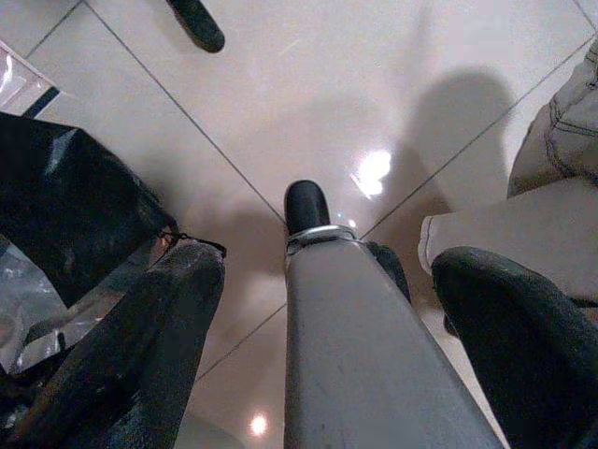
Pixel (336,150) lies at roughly 61 cm from the camera.
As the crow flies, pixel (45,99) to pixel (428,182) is 62 cm.
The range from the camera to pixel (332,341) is 15 cm.
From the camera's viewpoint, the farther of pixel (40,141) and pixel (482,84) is pixel (482,84).
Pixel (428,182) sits 62 cm from the camera.
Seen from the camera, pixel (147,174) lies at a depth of 61 cm.
